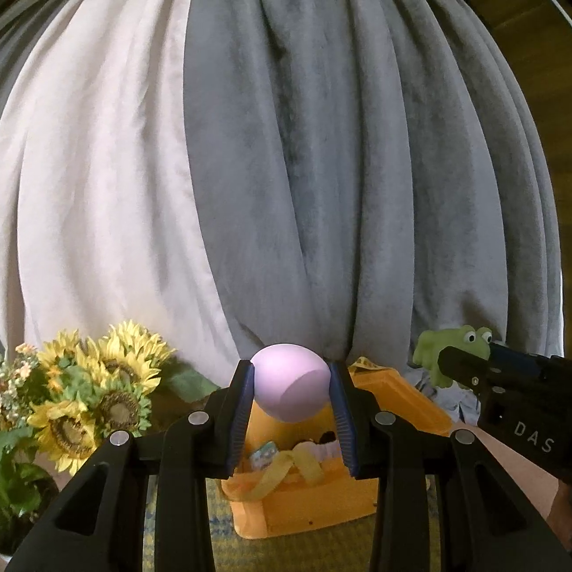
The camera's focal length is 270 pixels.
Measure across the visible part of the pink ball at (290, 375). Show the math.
True size ≈ 3.7 cm
Edge pixels: (287, 343), (296, 422)
Size in pixels = √((296 − 287)² + (422 − 343)²) = 80 px
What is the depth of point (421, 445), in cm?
6.2
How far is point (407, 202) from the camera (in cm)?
37.5
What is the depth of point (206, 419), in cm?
7.5
